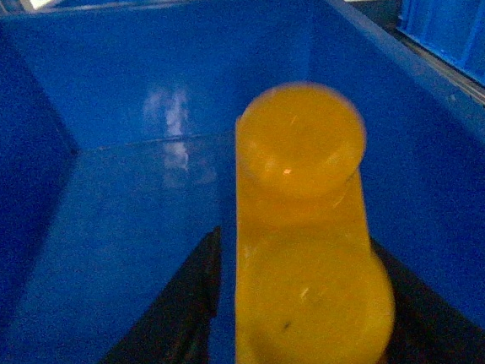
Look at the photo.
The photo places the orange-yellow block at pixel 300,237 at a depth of 7.3 centimeters.
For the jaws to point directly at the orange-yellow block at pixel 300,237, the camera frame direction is up.
